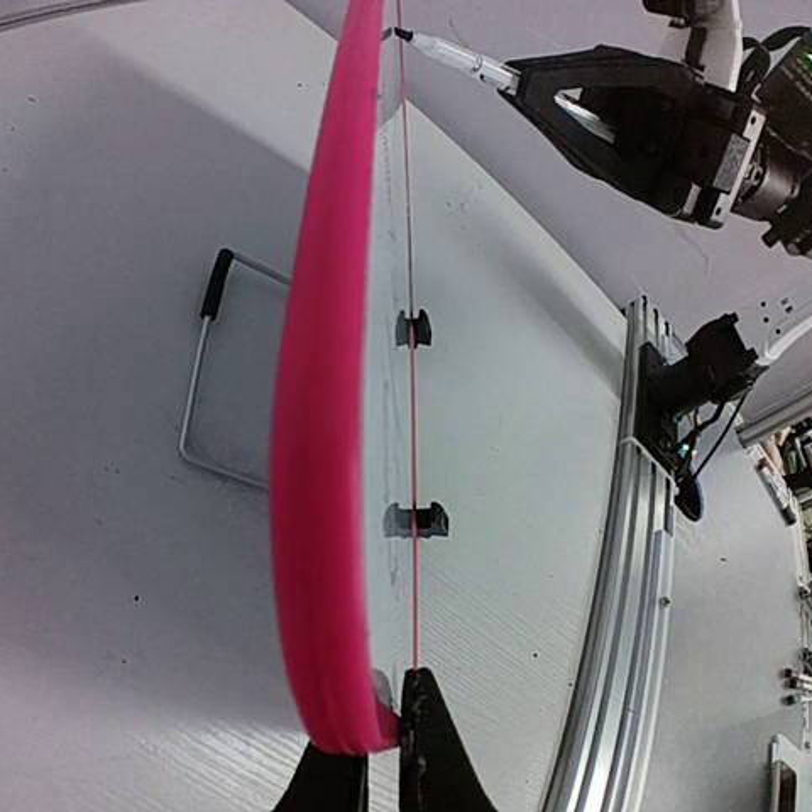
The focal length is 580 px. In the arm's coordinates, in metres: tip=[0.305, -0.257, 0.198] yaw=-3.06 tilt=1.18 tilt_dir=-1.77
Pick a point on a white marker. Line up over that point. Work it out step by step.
White marker: at (496, 75)
Going straight down, the gripper lands at: (156, 719)
Gap right in the picture ≈ 0.019 m
Gap up in the picture ≈ 0.200 m
Picture right, in the arm's axes = (cos(yaw), sin(yaw)) = (cos(-3.06), sin(-3.06)) = (-0.997, -0.082)
Picture up, in the arm's axes = (-sin(yaw), cos(yaw)) = (0.082, -0.997)
Move = gap right × picture right + gap up × picture up = 0.019 × (-0.997, -0.082) + 0.200 × (0.082, -0.997) = (-0.003, -0.201) m
New position = tip + move = (0.305, -0.257) + (-0.003, -0.201) = (0.302, -0.458) m
Distance to move = √((-0.003)² + (-0.201)²) = 0.201 m
Lined up before moving (within 0.02 m)? 0.201 ≥ 0.02, so no
